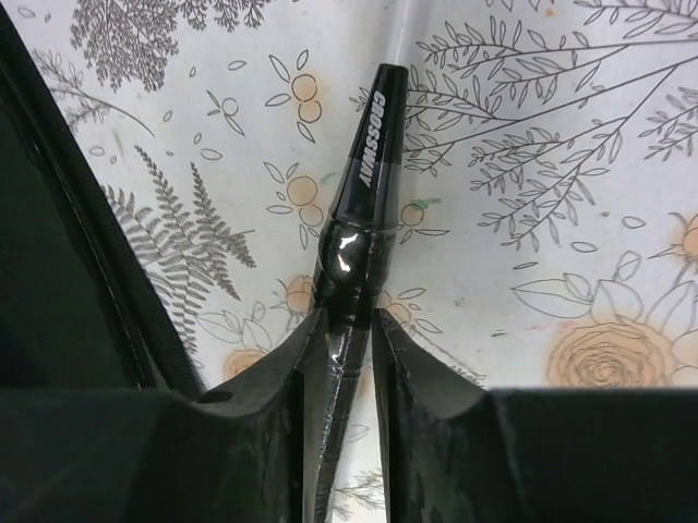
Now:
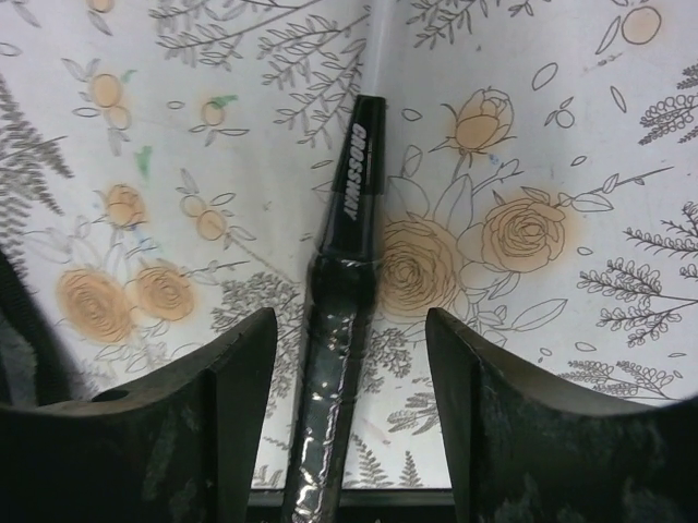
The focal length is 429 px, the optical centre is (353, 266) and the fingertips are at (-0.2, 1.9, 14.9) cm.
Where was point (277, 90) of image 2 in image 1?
[485, 196]
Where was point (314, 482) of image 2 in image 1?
out of view
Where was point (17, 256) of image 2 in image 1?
[189, 334]
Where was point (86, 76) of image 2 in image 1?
[284, 178]
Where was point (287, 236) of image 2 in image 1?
[477, 332]
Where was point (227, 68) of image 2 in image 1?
[433, 173]
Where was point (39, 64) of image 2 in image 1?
[239, 167]
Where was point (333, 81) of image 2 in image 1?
[548, 188]
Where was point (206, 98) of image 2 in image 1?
[407, 201]
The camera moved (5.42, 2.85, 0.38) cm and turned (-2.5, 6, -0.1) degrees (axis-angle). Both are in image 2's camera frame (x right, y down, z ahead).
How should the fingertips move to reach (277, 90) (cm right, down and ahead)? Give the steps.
In image 1: (485, 196)
Lens distortion: small
Corrected for the turn = (485, 196) rotated by (2.5, -6, 0.1) degrees = (438, 179)
Shift in x = 438 − 277 = 161 px
Pixels from centre = 438 − 353 = 85 px
Depth = (focal length × move right − pixels from centre × move ahead) ÷ shift = (429 × 5.42 − 85 × 0.38) ÷ 161 = (2325.18 − 32.3) ÷ 161 = 2292.88 ÷ 161 = 14.2 cm
Right of the camera = (x − centre x) × depth ÷ focal length = (277 − 353) × 14.2 ÷ 429 = -2.5 cm
Down from the camera = (y − centre y) × depth ÷ focal length = (90 − 266) × 14.2 ÷ 429 = -5.8 cm
Offset = (right, down, depth) − fingertips = (-2.5, -5.8, 14.2) − (-0.2, 1.9, 14.9) = (-2.3, -7.7, -0.7) cm
Between the fingers? no
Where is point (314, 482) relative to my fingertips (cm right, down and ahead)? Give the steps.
In image 1: out of view, so can't triangulate
Depth ≈ 16.8 cm
Right of the camera = (x − centre x) × depth ÷ focal length = (314 − 353) × 16.8 ÷ 429 = -1.5 cm
Down from the camera = (y − centre y) × depth ÷ focal length = (482 − 266) × 16.8 ÷ 429 = 8.5 cm
Offset = (right, down, depth) − fingertips = (-1.5, 8.5, 16.8) − (-0.2, 1.9, 14.9) = (-1.3, 6.6, 1.9) cm
Between the fingers? no
